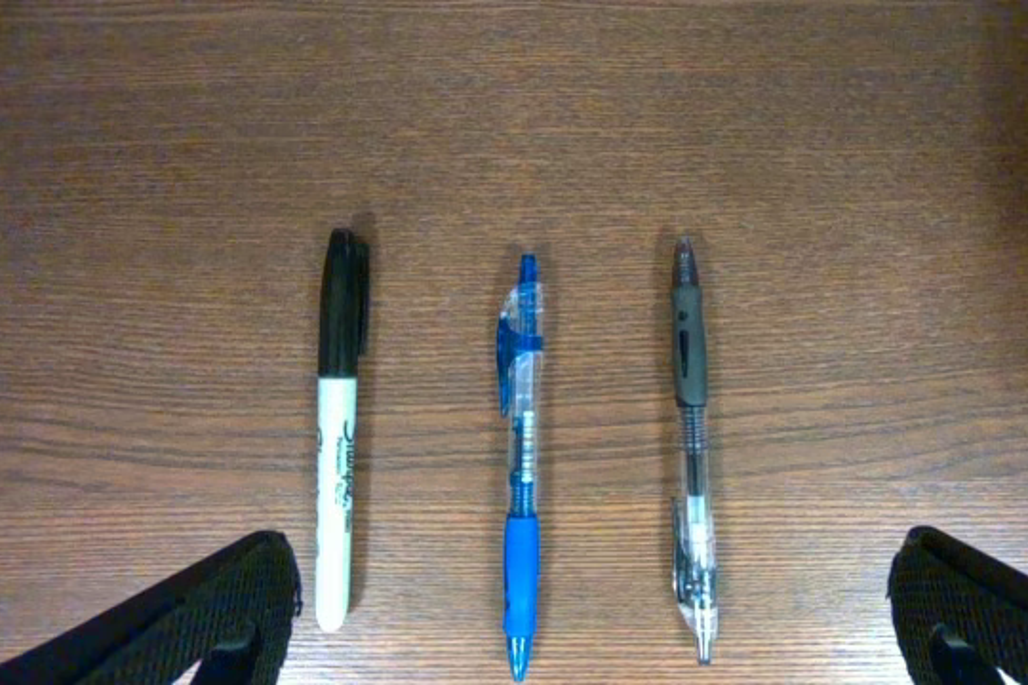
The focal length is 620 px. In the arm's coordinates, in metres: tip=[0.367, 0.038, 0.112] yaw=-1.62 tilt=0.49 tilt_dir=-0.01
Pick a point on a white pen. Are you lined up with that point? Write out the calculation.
White pen: at (345, 273)
Where the gripper would land: (607, 454)
Error right in the image ≈ -0.088 m
Error up in the image ≈ 0.061 m
Image right, in the arm's axes = (cos(yaw), sin(yaw)) = (cos(-1.62), sin(-1.62)) = (-0.049, -0.999)
Image up, in the arm's axes = (-sin(yaw), cos(yaw)) = (0.999, -0.049)
Move = error right × image right + error up × image up = -0.088 × (-0.049, -0.999) + 0.061 × (0.999, -0.049) = (0.065, 0.085) m
New position = tip + move = (0.367, 0.038) + (0.065, 0.085) = (0.432, 0.123) m
Distance to move = √(0.065² + 0.085²) = 0.107 m
Lined up (within 0.02 m)? 0.107 ≥ 0.02, so no
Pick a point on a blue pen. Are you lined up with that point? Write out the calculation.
Blue pen: at (518, 330)
Where the gripper would land: (607, 454)
Error right in the image ≈ -0.029 m
Error up in the image ≈ 0.042 m
Image right, in the arm's axes = (cos(yaw), sin(yaw)) = (cos(-1.62), sin(-1.62)) = (-0.049, -0.999)
Image up, in the arm's axes = (-sin(yaw), cos(yaw)) = (0.999, -0.049)
Move = error right × image right + error up × image up = -0.029 × (-0.049, -0.999) + 0.042 × (0.999, -0.049) = (0.043, 0.027) m
New position = tip + move = (0.367, 0.038) + (0.043, 0.027) = (0.410, 0.065) m
Distance to move = √(0.043² + 0.027²) = 0.051 m
Lined up (within 0.02 m)? 0.051 ≥ 0.02, so no
